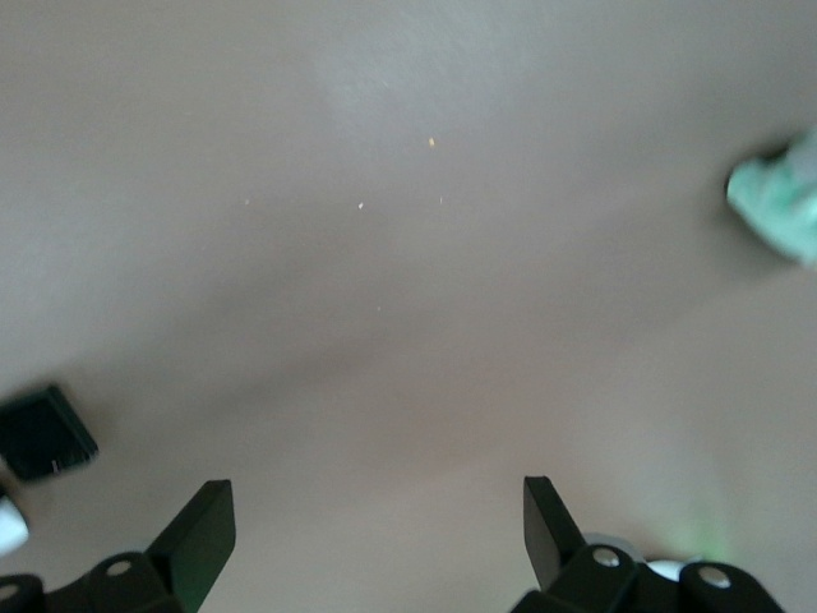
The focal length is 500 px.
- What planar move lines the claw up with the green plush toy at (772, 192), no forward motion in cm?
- Jog 32.9 centimeters right and 13.0 centimeters up.
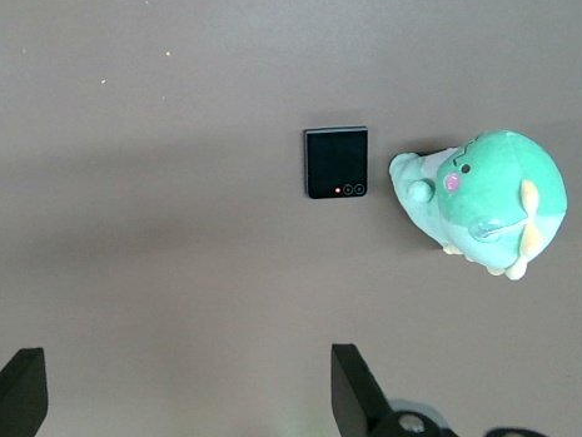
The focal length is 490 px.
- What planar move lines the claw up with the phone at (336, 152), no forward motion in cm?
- Jog 14.9 centimeters right and 4.3 centimeters up.
